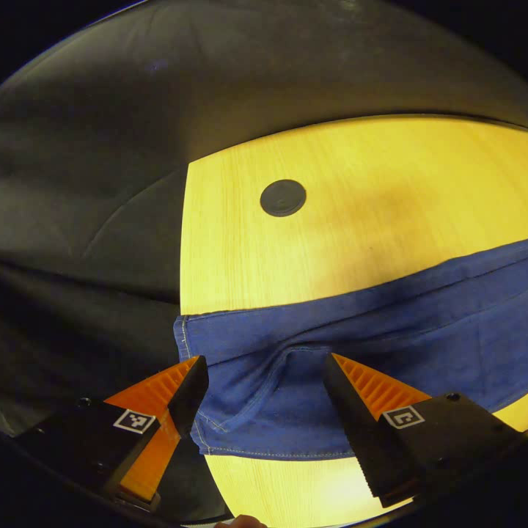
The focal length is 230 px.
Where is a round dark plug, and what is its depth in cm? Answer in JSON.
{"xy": [283, 198], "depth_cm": 27.8}
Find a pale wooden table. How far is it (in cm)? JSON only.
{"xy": [379, 191], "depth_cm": 23.7}
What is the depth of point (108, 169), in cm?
29.4
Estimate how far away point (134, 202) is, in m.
0.390
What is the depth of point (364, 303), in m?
0.193
